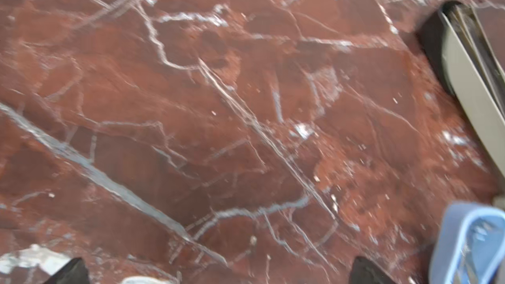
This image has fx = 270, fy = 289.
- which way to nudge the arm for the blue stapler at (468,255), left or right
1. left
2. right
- 2
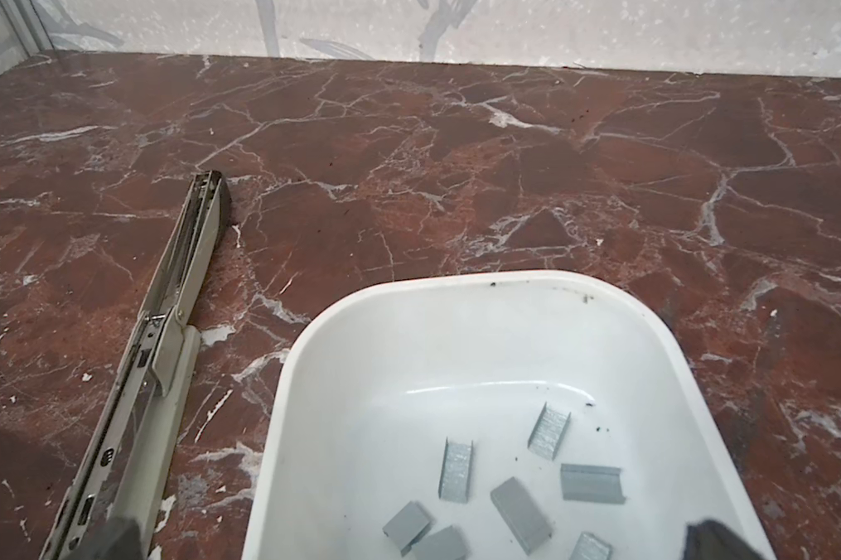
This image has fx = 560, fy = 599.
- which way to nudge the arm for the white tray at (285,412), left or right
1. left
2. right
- 1
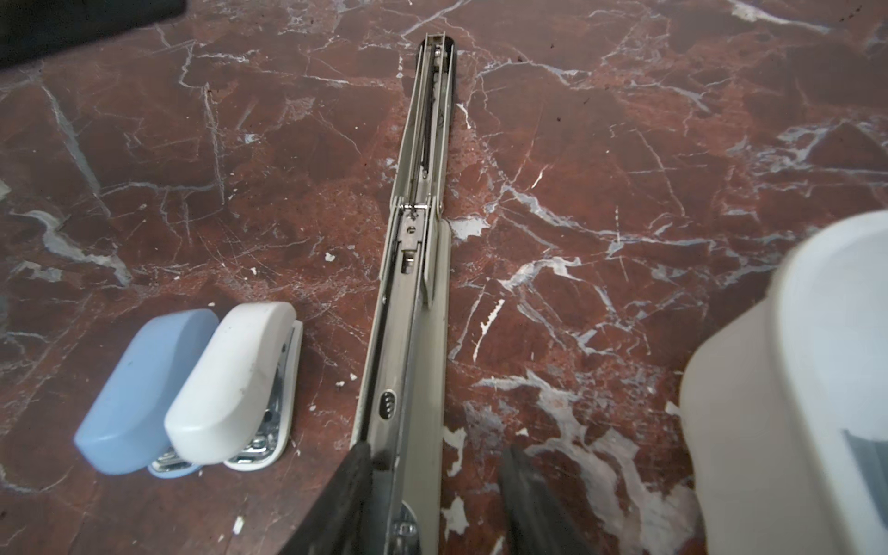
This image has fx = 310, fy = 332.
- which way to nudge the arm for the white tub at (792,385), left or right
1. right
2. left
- 1
